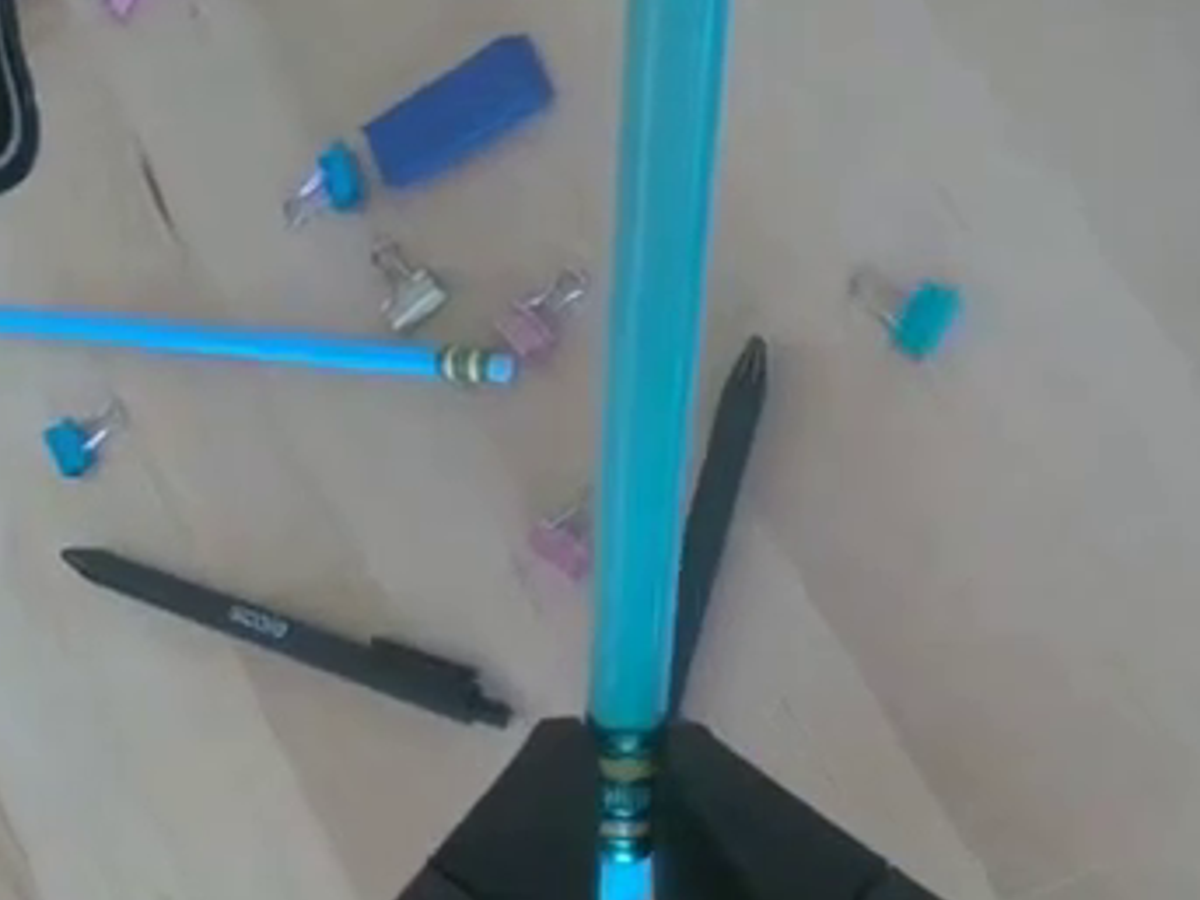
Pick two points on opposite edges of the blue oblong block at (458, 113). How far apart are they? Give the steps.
Real size ≈ 5.2 cm
Edges: (374, 169), (541, 60)
Size in pixels = sqrt((541 - 374)^2 + (169 - 60)^2) = 199 px
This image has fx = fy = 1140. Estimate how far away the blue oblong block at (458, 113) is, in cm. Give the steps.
Depth = focal length * real size / size in pixels = 1140 * 5.2 / 199 = 29.8 cm
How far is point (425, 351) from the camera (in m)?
0.30
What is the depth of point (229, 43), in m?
0.33
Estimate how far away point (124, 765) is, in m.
0.33
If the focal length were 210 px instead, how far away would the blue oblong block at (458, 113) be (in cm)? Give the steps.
Depth = focal length * real size / size in pixels = 210 * 5.2 / 199 = 5.5 cm
